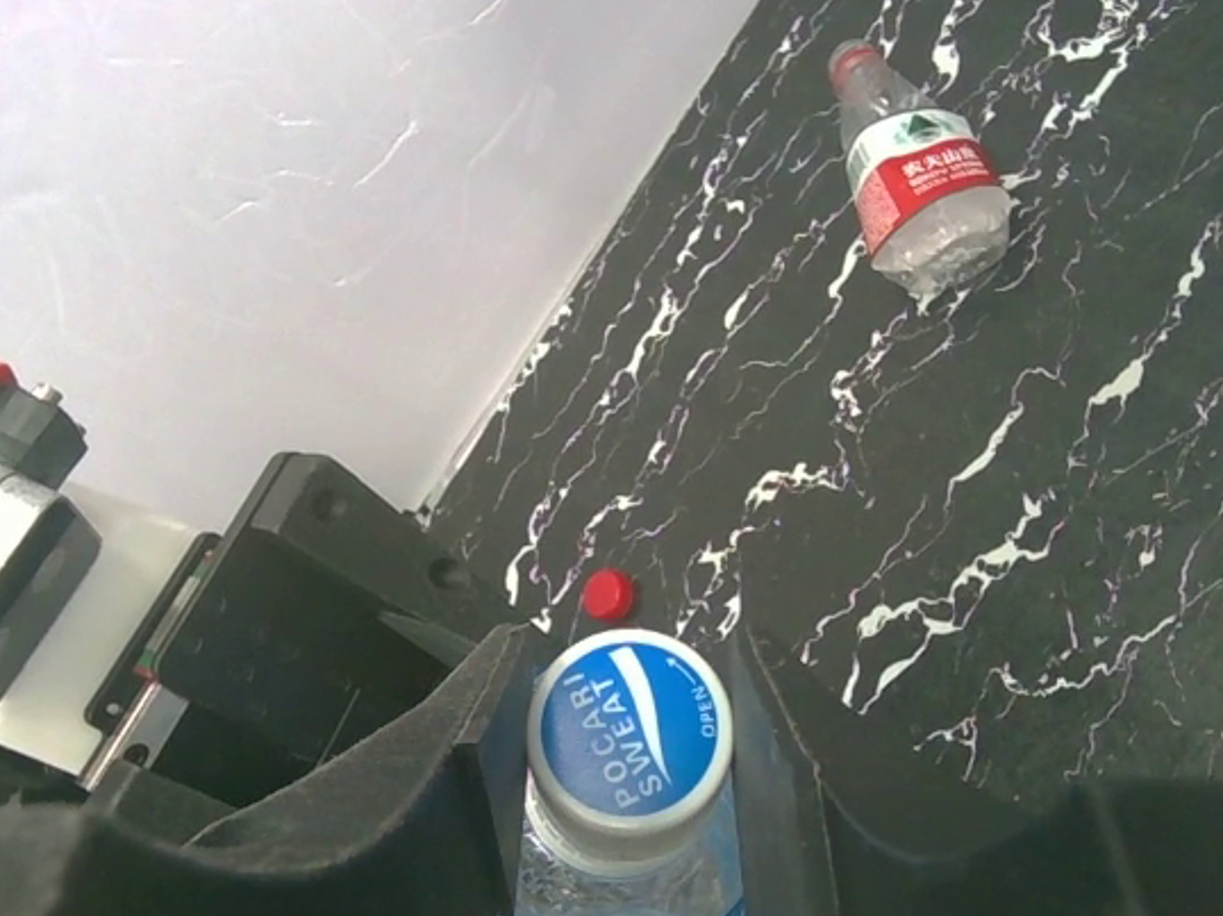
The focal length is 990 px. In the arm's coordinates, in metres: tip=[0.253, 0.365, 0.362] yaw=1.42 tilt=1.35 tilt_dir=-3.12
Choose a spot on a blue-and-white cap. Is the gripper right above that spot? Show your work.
Blue-and-white cap: at (628, 737)
Where the gripper would land: (1160, 833)
Offset right in the image ~ 0.006 m (measured parallel to the ground, though from here the point appears left of the landing spot)
Offset up in the image ~ -0.016 m (measured parallel to the ground, though from here the point appears above the landing spot)
Image right, in the arm's axes = (cos(yaw), sin(yaw)) = (cos(1.42), sin(1.42)) = (0.150, 0.989)
Image up, in the arm's axes = (-sin(yaw), cos(yaw)) = (-0.989, 0.150)
Move = offset right * image right + offset up * image up = 0.006 * (0.150, 0.989) + (-0.016) * (-0.989, 0.150) = (0.017, 0.004) m
Target = tip + move = (0.253, 0.365) + (0.017, 0.004) = (0.270, 0.369) m
Distance to move = sqrt(0.017**2 + 0.004**2) = 0.017 m
Lined up (within 0.02 m)? 0.017 < 0.02, so yes
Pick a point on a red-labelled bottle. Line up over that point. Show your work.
Red-labelled bottle: at (930, 196)
Where the gripper would land: (1160, 833)
Offset right in the image ~ -0.029 m
Offset up in the image ~ 0.306 m
Image right, in the arm's axes = (cos(yaw), sin(yaw)) = (cos(1.42), sin(1.42)) = (0.150, 0.989)
Image up, in the arm's axes = (-sin(yaw), cos(yaw)) = (-0.989, 0.150)
Move = offset right * image right + offset up * image up = -0.029 * (0.150, 0.989) + 0.306 * (-0.989, 0.150) = (-0.307, 0.017) m
Target = tip + move = (0.253, 0.365) + (-0.307, 0.017) = (-0.054, 0.382) m
Distance to move = sqrt((-0.307)**2 + 0.017**2) = 0.307 m
Lined up before moving (within 0.02 m)? 0.307 >= 0.02, so no
